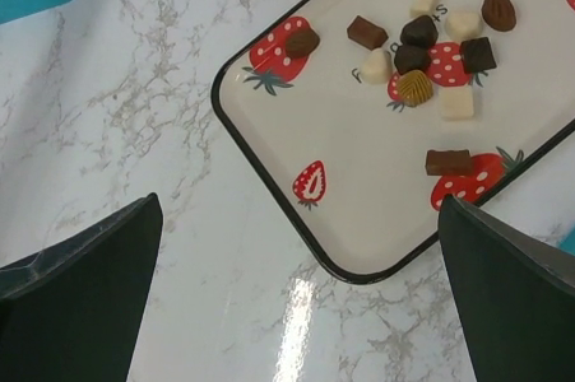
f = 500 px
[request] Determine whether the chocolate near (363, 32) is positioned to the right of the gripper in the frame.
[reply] Yep
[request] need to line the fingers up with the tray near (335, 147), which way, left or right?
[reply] right
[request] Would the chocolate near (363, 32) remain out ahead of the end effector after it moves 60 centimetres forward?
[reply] Nope
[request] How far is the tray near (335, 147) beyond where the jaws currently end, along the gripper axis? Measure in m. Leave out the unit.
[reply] 0.21
